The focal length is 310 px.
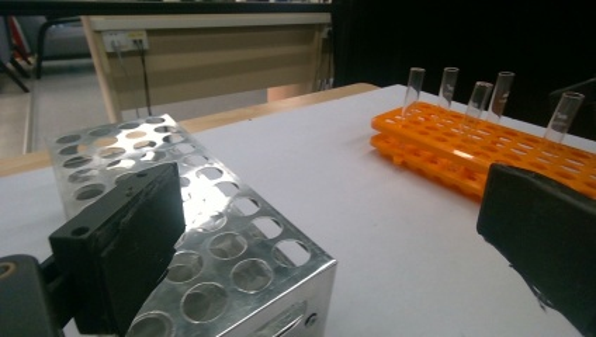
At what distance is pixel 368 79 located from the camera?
61.21 inches

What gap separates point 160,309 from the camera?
0.126 m

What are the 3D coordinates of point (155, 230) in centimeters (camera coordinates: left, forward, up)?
(3.5, 7.5, -1.6)

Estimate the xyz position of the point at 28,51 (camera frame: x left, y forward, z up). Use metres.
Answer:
(2.905, 3.274, 1.268)

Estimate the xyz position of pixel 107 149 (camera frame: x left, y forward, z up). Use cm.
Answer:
(15.1, 24.0, 1.5)

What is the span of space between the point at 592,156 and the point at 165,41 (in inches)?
61.37

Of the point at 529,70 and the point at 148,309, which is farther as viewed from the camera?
the point at 529,70

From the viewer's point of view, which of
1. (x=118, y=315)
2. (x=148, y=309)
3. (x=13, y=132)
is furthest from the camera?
(x=13, y=132)

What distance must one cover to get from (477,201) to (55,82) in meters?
3.721

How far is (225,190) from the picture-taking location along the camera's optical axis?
0.202 metres

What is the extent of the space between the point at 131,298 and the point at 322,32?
6.552 feet

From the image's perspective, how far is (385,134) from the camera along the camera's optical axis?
1.235ft

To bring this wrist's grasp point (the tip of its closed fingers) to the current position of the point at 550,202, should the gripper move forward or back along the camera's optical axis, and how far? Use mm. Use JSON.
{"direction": "back", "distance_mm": 42}

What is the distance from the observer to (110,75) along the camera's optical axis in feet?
4.454

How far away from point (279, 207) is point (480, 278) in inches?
7.17

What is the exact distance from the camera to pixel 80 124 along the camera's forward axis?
209.5cm

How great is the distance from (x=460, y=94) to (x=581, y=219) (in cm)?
130.9

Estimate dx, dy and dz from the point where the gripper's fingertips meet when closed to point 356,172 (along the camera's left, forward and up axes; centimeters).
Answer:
(-6.1, 25.9, -0.2)

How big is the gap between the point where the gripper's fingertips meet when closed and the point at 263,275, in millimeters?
65

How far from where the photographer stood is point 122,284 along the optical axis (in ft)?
0.208

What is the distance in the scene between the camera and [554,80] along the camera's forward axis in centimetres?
93.1

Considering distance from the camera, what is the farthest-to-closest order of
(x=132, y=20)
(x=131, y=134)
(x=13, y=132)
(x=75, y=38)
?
(x=75, y=38)
(x=13, y=132)
(x=132, y=20)
(x=131, y=134)

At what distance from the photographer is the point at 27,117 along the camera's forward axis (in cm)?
218.2

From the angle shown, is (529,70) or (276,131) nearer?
(276,131)

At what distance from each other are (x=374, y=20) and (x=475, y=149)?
4.298ft

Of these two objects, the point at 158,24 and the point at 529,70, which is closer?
the point at 529,70

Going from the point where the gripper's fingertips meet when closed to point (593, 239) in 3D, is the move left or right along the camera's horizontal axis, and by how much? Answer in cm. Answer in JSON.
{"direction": "right", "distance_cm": 4.9}
